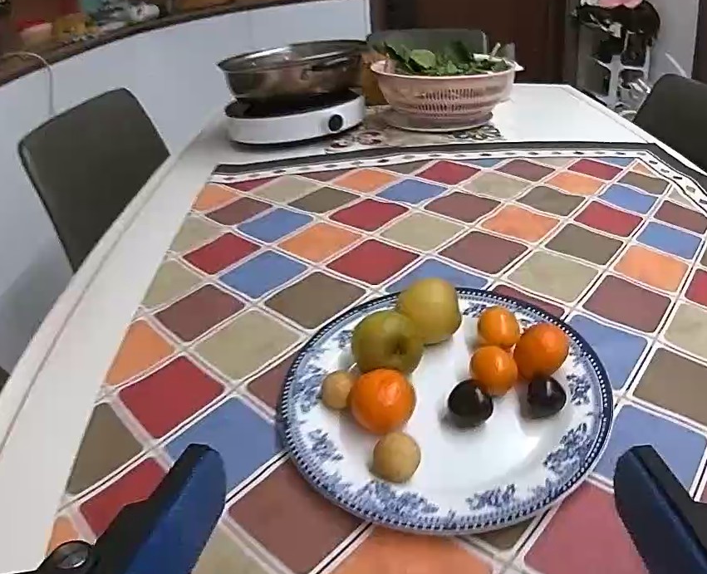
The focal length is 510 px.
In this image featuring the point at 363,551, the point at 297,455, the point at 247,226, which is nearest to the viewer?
the point at 363,551

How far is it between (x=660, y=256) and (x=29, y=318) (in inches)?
49.59

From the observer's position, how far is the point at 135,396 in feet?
1.204

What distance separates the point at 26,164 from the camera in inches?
27.38

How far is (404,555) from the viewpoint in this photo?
24.3 centimetres

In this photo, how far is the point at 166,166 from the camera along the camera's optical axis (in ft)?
2.742

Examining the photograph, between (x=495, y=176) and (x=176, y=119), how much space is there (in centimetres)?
168.0

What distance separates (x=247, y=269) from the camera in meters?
0.507

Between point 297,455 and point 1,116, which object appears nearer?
point 297,455

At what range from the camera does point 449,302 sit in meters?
0.363

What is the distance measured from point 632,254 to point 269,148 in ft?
1.969

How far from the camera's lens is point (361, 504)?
0.260 meters

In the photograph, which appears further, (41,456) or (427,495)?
(41,456)

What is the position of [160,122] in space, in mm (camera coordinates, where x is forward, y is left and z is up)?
(1934, 808, 676)

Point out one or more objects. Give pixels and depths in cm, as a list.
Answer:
- blue-and-white plate (509, 497): 25.2 cm
- induction cooker (292, 123): 78.0 cm
- green apple (386, 341): 32.9 cm
- yellow pear (428, 311): 35.7 cm

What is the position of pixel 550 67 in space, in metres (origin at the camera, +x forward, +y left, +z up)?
(2.265, -0.956, 1.120)

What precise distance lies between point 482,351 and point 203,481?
0.253 meters

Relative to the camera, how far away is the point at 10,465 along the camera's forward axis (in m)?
0.314
